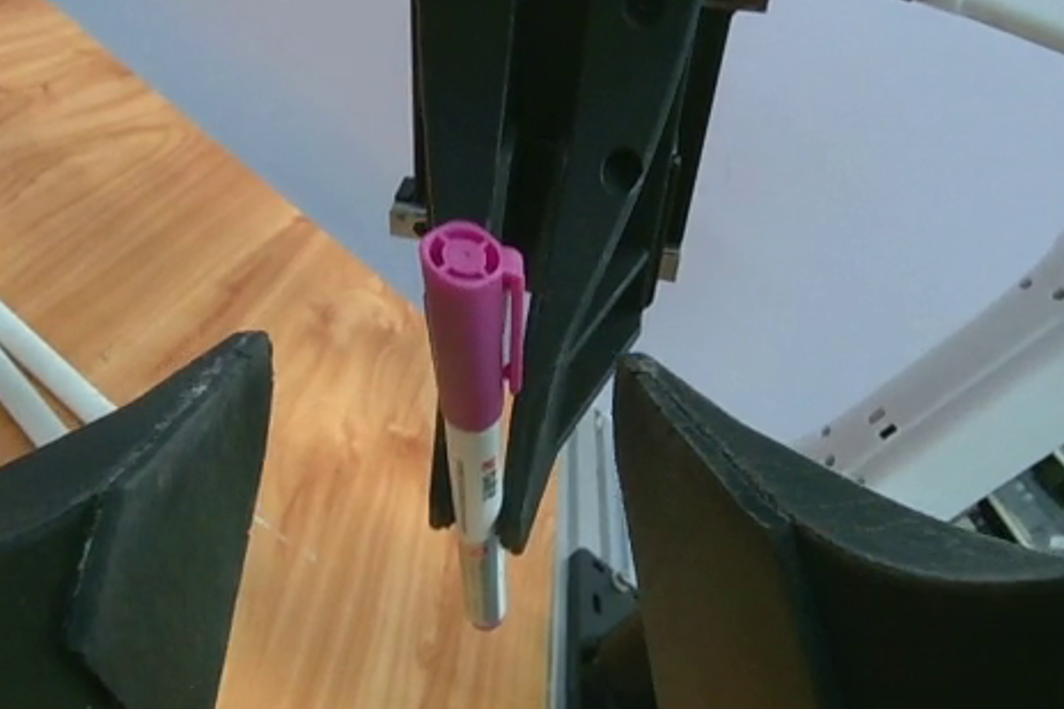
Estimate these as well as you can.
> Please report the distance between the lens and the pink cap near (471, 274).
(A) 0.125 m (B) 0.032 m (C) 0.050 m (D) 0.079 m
A
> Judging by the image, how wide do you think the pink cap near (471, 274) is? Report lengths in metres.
0.014 m
